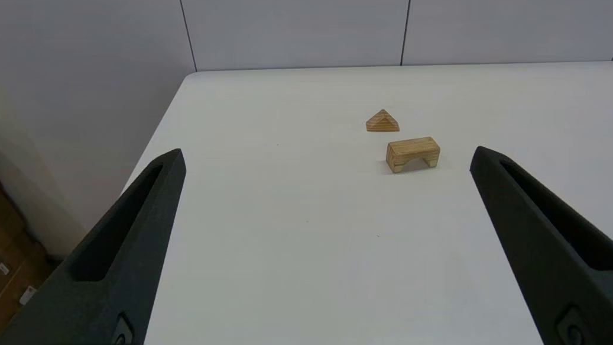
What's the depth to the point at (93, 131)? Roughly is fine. 84 cm
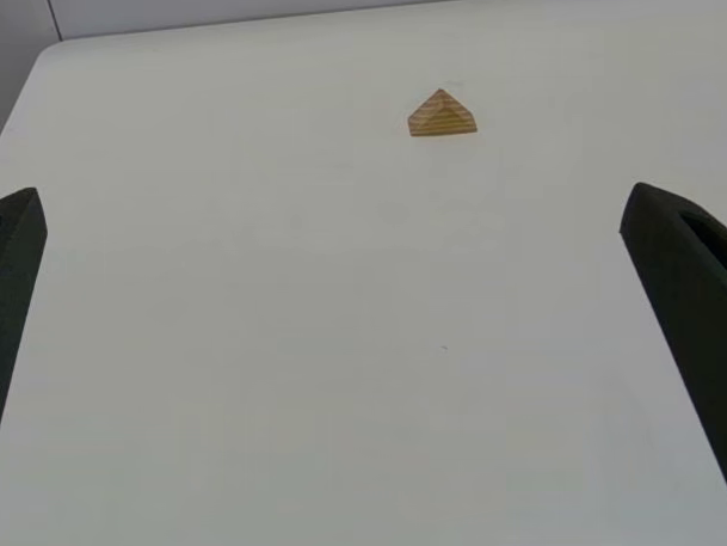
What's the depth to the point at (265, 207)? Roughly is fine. 50 cm
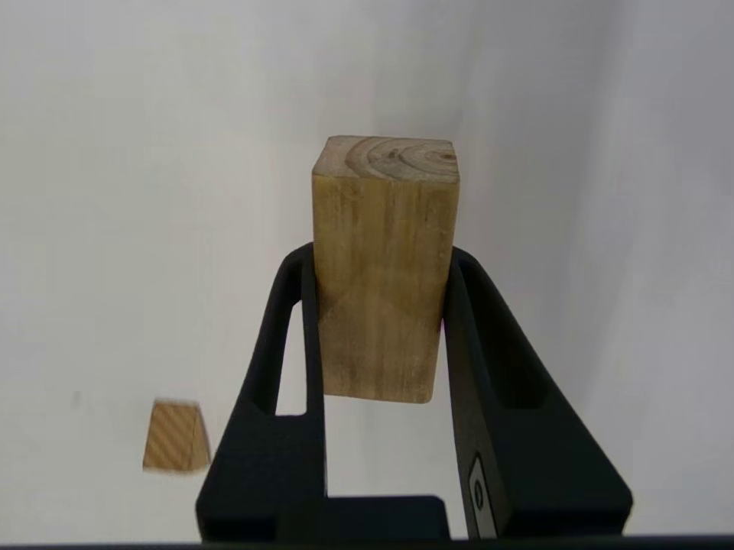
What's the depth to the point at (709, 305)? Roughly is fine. 19 cm
